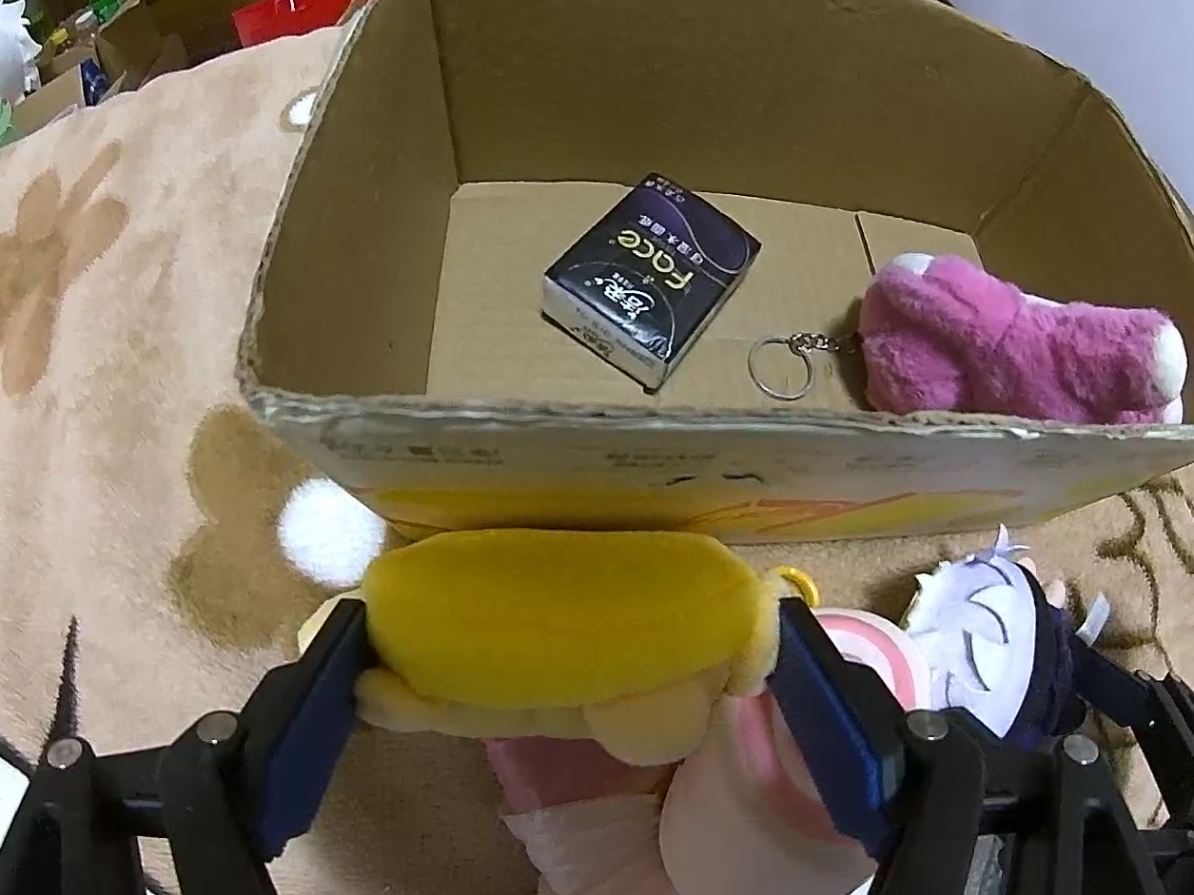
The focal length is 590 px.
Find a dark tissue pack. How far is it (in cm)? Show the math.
Position in the image: (651, 276)
Endpoints: (588, 231), (709, 322)
Span in pixels = sqrt((709 - 588)**2 + (322 - 231)**2) = 151 px
Physical span ~ 4.7 cm
Distance from the camera = focal length * physical span / span in pixels = 590 * 4.7 / 151 = 18.4 cm
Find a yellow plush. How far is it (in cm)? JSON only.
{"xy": [551, 619], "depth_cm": 9.5}
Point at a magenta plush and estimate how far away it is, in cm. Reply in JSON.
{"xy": [1017, 348], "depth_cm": 12.4}
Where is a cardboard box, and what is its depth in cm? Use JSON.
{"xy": [731, 438], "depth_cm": 7.1}
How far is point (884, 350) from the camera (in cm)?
16.4
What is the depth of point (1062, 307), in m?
0.116
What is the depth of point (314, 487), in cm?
17.2
